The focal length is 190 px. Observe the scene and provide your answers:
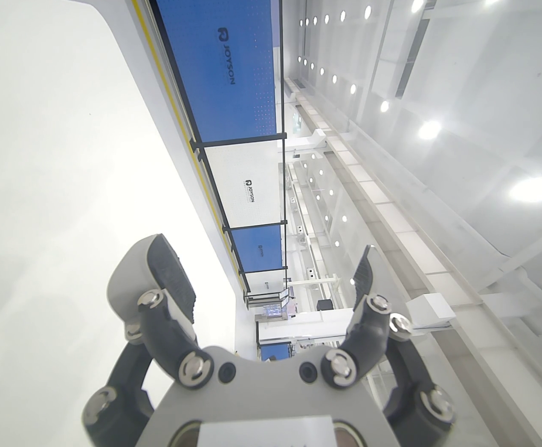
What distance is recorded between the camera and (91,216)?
0.201 m

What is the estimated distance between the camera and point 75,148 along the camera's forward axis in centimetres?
18.6

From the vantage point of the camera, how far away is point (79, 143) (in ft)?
0.627

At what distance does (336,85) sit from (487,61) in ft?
11.581

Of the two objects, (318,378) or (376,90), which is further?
(376,90)

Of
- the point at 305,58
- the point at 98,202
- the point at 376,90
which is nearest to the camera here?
the point at 98,202

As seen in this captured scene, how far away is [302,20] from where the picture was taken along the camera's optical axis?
615.3 cm

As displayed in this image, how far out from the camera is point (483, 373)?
2668 millimetres

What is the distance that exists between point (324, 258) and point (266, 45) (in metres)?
4.956

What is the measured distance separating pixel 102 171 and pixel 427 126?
4.576 meters

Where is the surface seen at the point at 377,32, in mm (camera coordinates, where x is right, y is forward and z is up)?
(2134, 3979, 3857)

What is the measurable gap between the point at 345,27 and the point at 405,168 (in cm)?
391.4

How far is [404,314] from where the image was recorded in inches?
3.24

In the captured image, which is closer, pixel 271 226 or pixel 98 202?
pixel 98 202

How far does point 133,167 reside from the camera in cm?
27.3

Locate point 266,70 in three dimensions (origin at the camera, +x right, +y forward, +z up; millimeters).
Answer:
(-39, 1493, 1189)

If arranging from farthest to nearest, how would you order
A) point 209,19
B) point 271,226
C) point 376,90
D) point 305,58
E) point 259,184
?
point 305,58, point 376,90, point 271,226, point 259,184, point 209,19

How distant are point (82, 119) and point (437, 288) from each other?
4307mm

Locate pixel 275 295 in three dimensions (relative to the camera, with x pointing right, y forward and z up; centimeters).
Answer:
(8.2, 373.1, -143.4)

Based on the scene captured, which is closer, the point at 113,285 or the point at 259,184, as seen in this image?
the point at 113,285

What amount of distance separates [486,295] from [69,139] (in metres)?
4.661

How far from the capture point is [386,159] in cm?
427.8

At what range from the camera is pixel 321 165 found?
5.998 m
